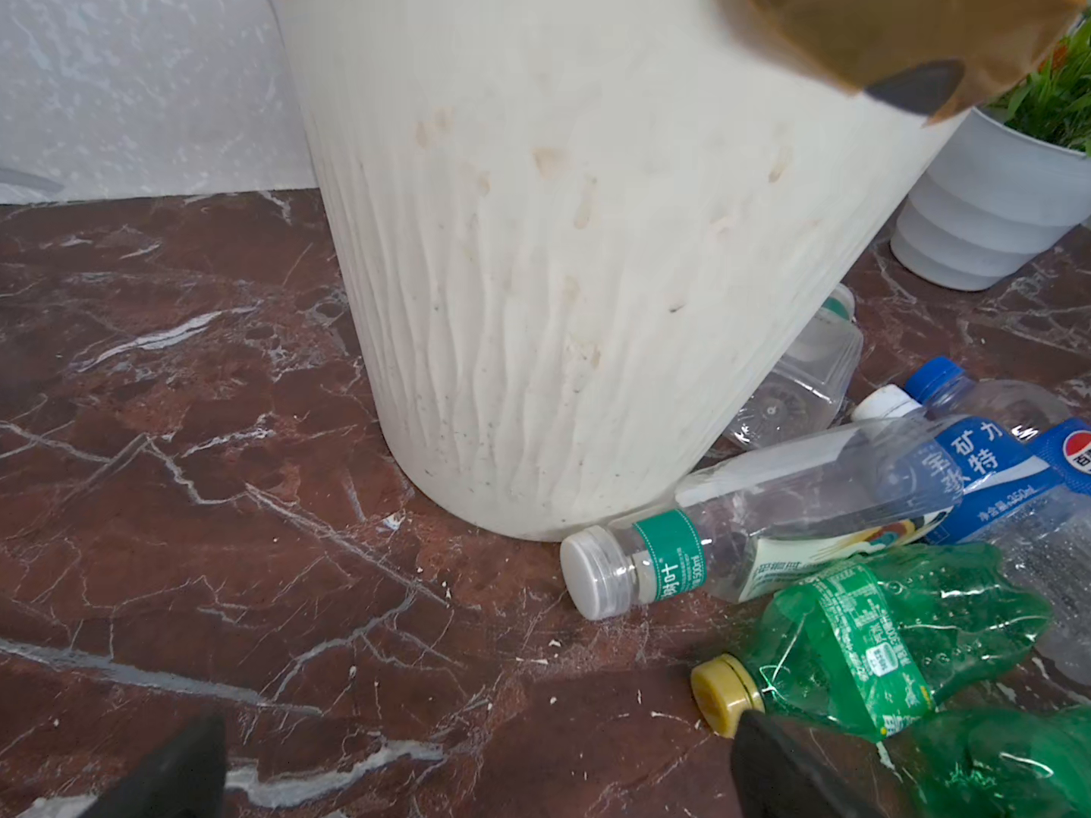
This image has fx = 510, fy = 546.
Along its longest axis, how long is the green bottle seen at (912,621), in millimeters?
149 millimetres

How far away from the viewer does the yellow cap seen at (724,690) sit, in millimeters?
224 millimetres

